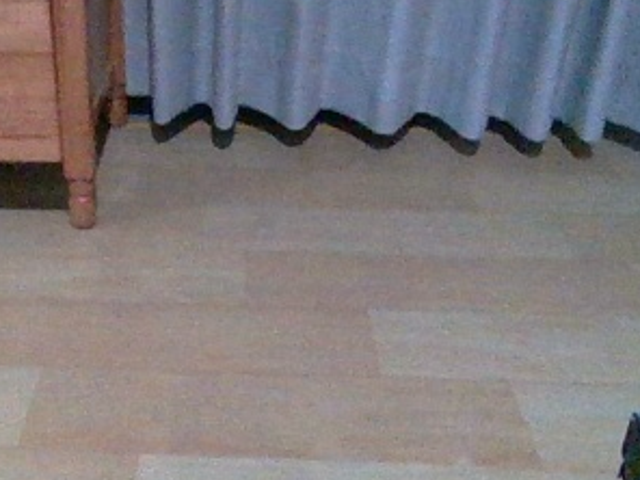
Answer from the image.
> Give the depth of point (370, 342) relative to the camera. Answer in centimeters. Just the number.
101.1
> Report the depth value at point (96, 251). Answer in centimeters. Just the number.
113.1
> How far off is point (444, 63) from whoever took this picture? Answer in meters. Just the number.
1.372
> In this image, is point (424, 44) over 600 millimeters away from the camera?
Yes
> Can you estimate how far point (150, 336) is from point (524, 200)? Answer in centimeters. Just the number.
63.1
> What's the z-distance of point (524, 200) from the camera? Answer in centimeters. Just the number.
133.5
